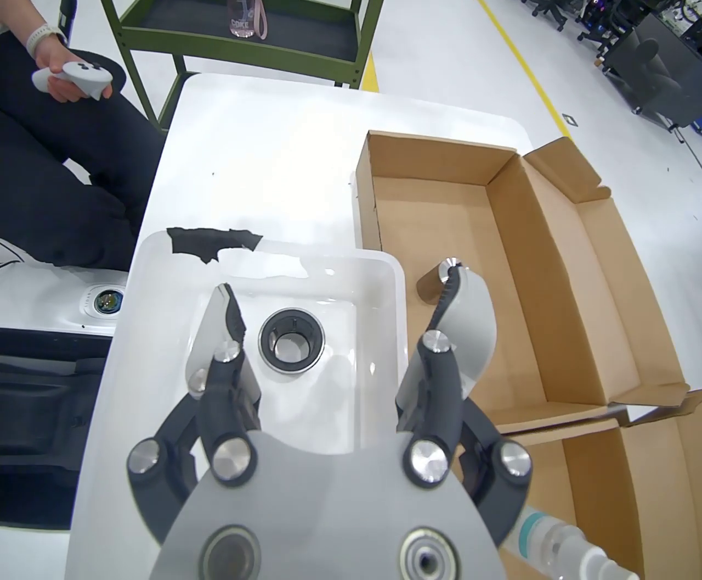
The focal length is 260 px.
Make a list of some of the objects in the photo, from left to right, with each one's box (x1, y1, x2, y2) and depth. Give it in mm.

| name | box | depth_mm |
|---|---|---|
| white plastic sink | [70, 232, 407, 578] | 255 |
| green metal cart | [101, 0, 382, 131] | 768 |
| black tape | [167, 227, 262, 264] | 196 |
| clear plastic bottle | [228, 0, 256, 38] | 686 |
| pink water bottle | [228, 0, 267, 40] | 699 |
| cardboard box | [356, 132, 689, 433] | 254 |
| brown cylindrical object | [416, 257, 461, 305] | 284 |
| black office chair | [521, 0, 567, 32] | 2425 |

